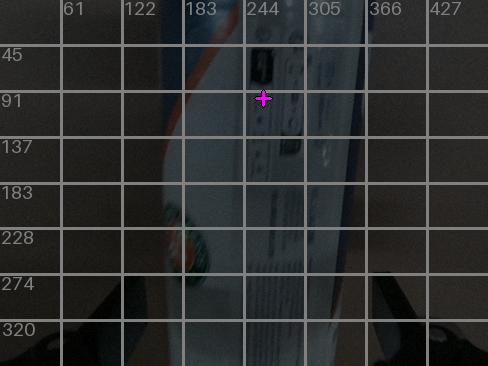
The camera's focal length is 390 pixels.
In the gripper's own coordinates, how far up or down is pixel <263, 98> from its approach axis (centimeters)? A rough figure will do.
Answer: up 8 cm
